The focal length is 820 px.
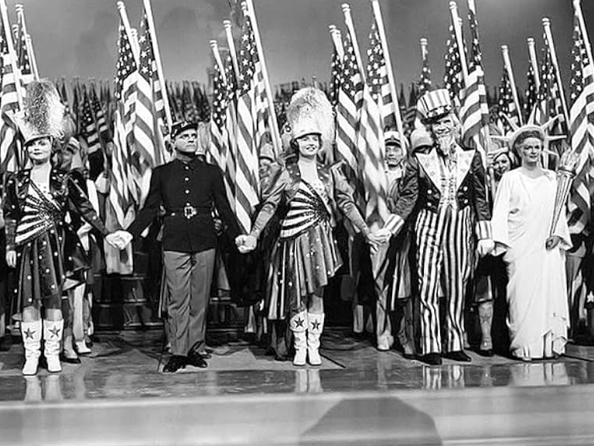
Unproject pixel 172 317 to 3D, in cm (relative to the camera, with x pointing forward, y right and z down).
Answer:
(539, -82, 62)

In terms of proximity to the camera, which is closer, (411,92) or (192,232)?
(192,232)

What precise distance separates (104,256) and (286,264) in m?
2.05

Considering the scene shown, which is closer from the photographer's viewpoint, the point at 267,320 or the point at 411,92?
the point at 267,320

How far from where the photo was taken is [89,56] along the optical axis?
7.33 m

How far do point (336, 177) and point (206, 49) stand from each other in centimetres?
255

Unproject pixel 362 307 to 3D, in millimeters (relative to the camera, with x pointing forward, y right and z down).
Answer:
(6911, 553, 717)

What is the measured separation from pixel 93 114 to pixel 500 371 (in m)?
4.13

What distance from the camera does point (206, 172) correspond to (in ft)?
17.8

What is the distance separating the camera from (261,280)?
19.6 feet

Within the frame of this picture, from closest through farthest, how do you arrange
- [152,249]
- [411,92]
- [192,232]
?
[192,232]
[152,249]
[411,92]

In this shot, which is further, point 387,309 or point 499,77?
point 499,77

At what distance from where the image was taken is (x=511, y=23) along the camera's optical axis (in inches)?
310

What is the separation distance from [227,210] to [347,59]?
2182 millimetres

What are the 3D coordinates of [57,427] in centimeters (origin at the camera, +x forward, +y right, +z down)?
(447, -131, 112)

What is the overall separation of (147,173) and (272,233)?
152cm

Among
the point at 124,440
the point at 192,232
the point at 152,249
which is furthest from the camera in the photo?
the point at 152,249

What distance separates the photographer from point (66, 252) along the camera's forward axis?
535 centimetres

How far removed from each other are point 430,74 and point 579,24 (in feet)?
4.50

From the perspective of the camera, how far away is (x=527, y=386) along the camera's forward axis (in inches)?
190

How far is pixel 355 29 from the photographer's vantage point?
300 inches

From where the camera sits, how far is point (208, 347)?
635cm

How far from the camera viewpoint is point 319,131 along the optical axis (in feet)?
17.7
